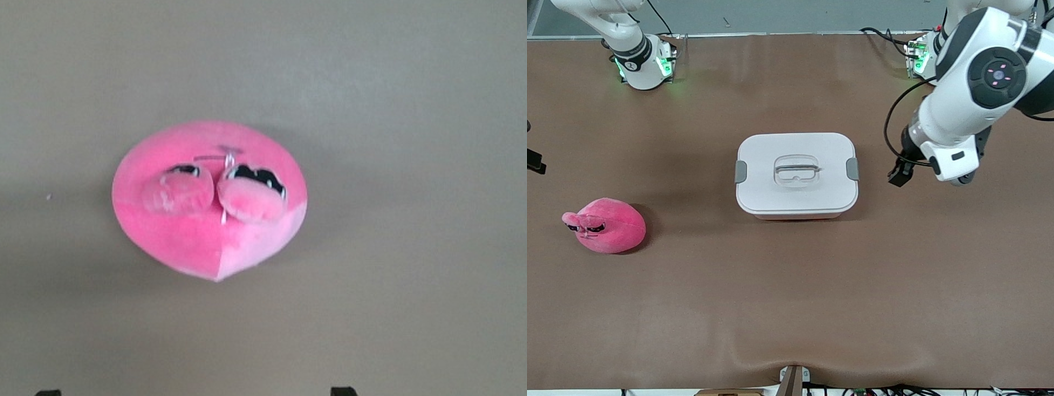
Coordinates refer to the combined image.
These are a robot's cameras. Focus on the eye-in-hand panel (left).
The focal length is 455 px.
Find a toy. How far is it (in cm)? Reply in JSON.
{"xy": [211, 199], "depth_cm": 34.3}
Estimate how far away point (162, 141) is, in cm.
41.7
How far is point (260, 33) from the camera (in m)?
0.484
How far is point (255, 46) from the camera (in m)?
0.487
